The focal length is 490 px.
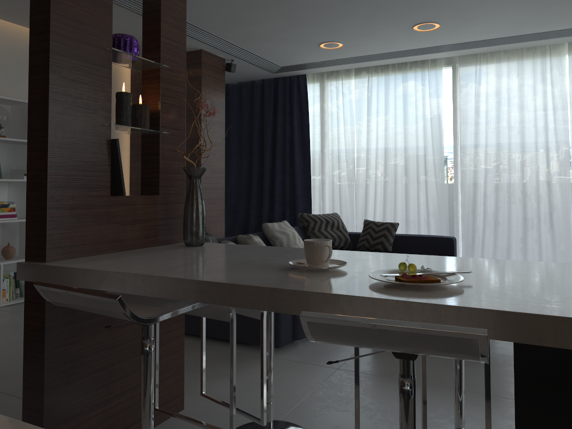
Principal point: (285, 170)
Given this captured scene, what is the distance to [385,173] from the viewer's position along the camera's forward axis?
6127 millimetres

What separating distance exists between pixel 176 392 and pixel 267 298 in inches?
50.4

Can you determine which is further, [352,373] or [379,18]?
[379,18]

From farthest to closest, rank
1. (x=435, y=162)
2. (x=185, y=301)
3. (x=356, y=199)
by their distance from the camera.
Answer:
1. (x=356, y=199)
2. (x=435, y=162)
3. (x=185, y=301)

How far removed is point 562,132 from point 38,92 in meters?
5.21

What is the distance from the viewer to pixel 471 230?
5625 millimetres

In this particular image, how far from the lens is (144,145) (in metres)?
2.19

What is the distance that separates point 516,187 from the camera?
5474 mm

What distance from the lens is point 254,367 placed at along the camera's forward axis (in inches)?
110

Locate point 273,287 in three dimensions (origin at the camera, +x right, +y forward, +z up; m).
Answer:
(-0.03, 1.22, -0.29)

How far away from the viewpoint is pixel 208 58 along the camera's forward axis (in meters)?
5.53

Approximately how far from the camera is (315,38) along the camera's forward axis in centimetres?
506

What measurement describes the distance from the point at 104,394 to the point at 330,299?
118cm

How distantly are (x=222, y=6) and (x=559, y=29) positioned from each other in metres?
3.25

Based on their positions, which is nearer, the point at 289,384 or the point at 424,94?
the point at 289,384

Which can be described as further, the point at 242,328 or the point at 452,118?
the point at 452,118

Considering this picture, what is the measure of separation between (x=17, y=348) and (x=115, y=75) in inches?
139

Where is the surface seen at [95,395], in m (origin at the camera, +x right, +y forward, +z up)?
(-0.70, 1.81, -0.83)

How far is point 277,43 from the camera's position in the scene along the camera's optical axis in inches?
206

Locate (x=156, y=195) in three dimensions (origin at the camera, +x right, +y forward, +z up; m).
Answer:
(-0.56, 2.12, -0.11)

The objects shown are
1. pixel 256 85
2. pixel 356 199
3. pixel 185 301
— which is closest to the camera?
pixel 185 301

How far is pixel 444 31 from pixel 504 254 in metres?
2.54

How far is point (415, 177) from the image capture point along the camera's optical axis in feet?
19.8
